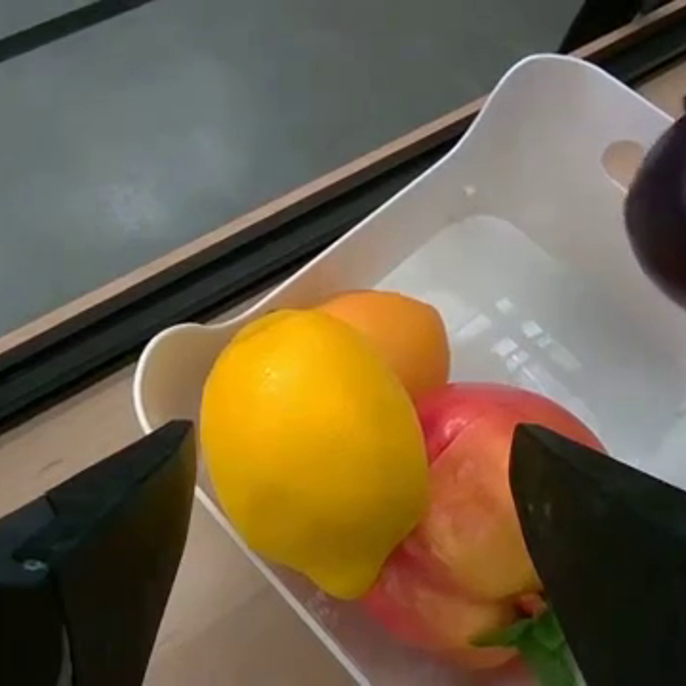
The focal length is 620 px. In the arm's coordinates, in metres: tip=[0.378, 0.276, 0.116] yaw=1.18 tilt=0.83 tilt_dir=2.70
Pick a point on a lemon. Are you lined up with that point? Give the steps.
Lemon: pixel (313, 454)
Spot straight below the gripper: (325, 491)
Gap right in the image ≈ -0.003 m
Gap up in the image ≈ 0.007 m
Image right, in the arm's axes = (cos(yaw), sin(yaw)) = (cos(1.18), sin(1.18)) = (0.381, 0.925)
Image up, in the arm's axes = (-sin(yaw), cos(yaw)) = (-0.925, 0.381)
Move = gap right * image right + gap up * image up = -0.003 * (0.381, 0.925) + 0.007 * (-0.925, 0.381) = (-0.008, 0.000) m
Goal = tip + move = (0.378, 0.276) + (-0.008, 0.000) = (0.370, 0.276) m
Distance to move = sqrt((-0.008)^2 + 0.000^2) = 0.008 m
Lined up (within 0.02 m)? 0.008 < 0.02, so yes
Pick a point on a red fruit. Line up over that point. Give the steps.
Red fruit: pixel (458, 587)
Spot straight below the gripper: (325, 491)
Gap right in the image ≈ 0.036 m
Gap up in the image ≈ -0.016 m
Image right, in the arm's axes = (cos(yaw), sin(yaw)) = (cos(1.18), sin(1.18)) = (0.381, 0.925)
Image up, in the arm's axes = (-sin(yaw), cos(yaw)) = (-0.925, 0.381)
Move = gap right * image right + gap up * image up = 0.036 * (0.381, 0.925) + (-0.016) * (-0.925, 0.381) = (0.029, 0.027) m
Goal = tip + move = (0.378, 0.276) + (0.029, 0.027) = (0.407, 0.303) m
Distance to move = sqrt(0.029^2 + 0.027^2) = 0.040 m
Already lined up (within 0.02 m)? 0.040 >= 0.02, so no
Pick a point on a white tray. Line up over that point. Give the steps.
White tray: pixel (496, 239)
Spot straight below the gripper: (325, 491)
Gap right in the image ≈ 0.093 m
Gap up in the image ≈ 0.140 m
Image right, in the arm's axes = (cos(yaw), sin(yaw)) = (cos(1.18), sin(1.18)) = (0.381, 0.925)
Image up, in the arm's axes = (-sin(yaw), cos(yaw)) = (-0.925, 0.381)
Move = gap right * image right + gap up * image up = 0.093 * (0.381, 0.925) + 0.140 * (-0.925, 0.381) = (-0.094, 0.139) m
Goal = tip + move = (0.378, 0.276) + (-0.094, 0.139) = (0.284, 0.415) m
Distance to move = sqrt((-0.094)^2 + 0.139^2) = 0.168 m
Already lined up (within 0.02 m)? 0.168 >= 0.02, so no
